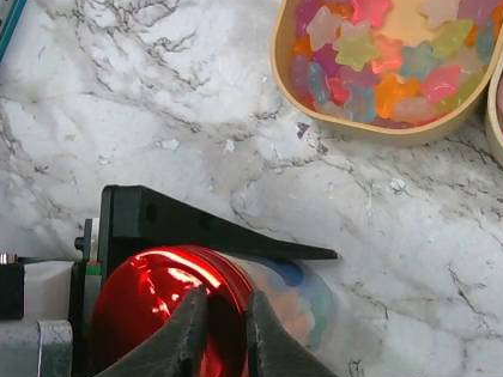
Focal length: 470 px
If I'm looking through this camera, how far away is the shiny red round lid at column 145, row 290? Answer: 155mm
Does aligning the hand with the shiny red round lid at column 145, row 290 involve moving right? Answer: no
